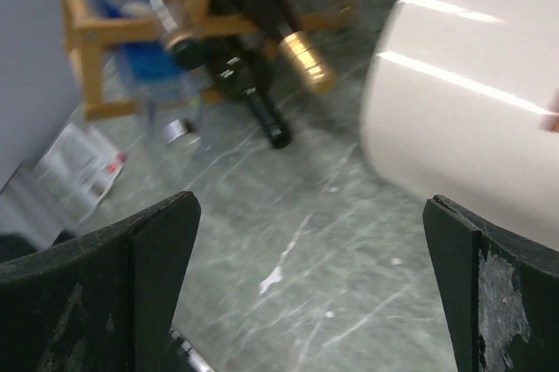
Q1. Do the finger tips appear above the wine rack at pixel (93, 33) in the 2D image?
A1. No.

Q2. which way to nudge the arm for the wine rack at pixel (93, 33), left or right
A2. Left, that's it.

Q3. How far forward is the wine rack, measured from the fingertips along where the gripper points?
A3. Looks like 241 mm.

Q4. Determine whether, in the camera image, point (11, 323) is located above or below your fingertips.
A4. In the camera image, point (11, 323) is below the fingertips.

